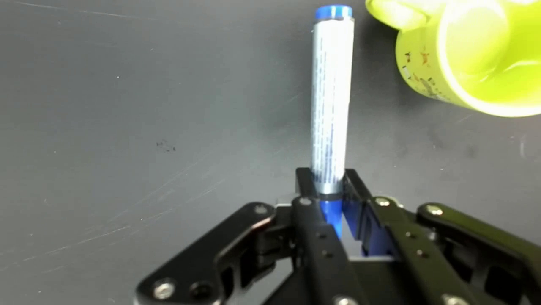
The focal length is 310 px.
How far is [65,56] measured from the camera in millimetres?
291

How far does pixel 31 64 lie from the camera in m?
0.297

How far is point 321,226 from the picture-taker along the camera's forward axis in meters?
0.103

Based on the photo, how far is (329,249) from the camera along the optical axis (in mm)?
92

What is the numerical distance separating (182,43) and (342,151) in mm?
189

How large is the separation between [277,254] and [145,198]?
0.242 metres

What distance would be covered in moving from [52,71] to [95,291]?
25.1cm

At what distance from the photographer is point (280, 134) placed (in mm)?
286

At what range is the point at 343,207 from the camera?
0.545ft

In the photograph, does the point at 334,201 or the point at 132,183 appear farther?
the point at 132,183

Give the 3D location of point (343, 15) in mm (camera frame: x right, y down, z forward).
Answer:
(32, -62, 138)

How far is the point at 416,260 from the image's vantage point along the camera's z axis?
8.7 centimetres

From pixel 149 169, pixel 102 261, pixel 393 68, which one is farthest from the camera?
pixel 102 261

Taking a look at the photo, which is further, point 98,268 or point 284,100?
point 98,268

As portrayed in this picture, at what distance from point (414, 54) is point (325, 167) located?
0.351 feet

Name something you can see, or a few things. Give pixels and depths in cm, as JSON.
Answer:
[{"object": "mug", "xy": [424, 63], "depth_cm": 18.7}, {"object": "marker", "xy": [332, 101], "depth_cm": 14.9}]

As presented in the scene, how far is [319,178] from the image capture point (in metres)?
0.162

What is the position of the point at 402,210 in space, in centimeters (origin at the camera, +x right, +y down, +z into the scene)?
(5.2, 2.2, 12.4)
